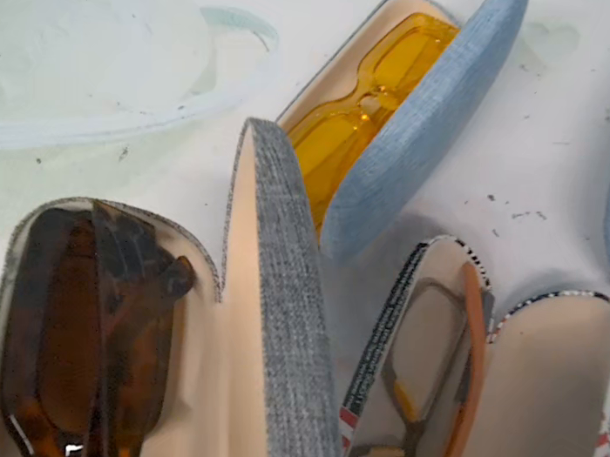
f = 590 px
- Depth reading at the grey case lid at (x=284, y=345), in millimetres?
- 100 mm
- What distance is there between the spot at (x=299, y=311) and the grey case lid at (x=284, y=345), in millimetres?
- 7 mm
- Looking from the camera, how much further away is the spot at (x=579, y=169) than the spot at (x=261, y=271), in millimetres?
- 213 mm
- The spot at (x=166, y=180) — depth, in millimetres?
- 332 mm
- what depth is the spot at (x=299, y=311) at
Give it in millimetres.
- 104 mm
